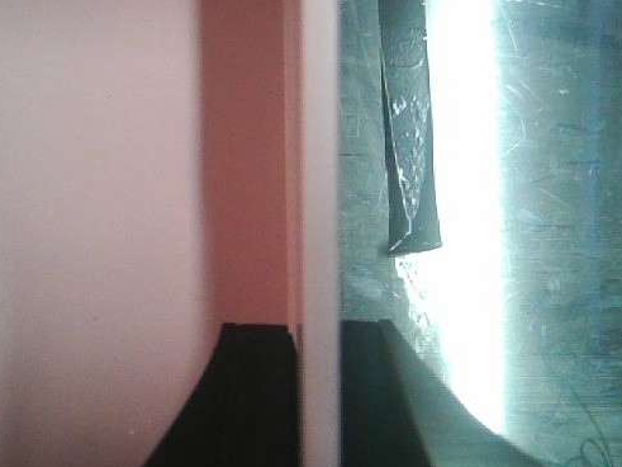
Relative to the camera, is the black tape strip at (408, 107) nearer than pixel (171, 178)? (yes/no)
No.
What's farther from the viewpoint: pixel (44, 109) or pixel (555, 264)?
Pixel (555, 264).
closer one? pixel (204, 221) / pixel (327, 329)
Pixel (327, 329).
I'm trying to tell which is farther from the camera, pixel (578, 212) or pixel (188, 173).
Pixel (578, 212).
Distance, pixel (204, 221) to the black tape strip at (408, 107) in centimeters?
8.3 cm.
